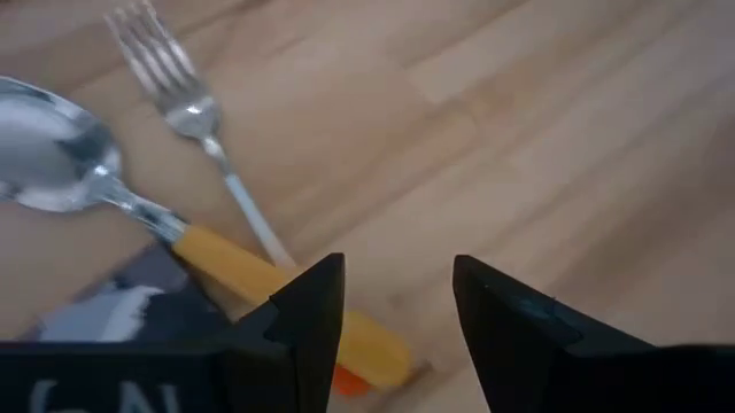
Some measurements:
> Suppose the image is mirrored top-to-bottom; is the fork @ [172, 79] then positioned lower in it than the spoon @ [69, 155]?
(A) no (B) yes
(B) yes
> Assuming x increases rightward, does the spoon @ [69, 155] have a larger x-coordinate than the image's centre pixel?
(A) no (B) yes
(A) no
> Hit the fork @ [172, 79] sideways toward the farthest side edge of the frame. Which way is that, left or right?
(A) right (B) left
(A) right
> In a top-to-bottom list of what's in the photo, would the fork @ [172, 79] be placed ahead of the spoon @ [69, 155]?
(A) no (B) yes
(B) yes
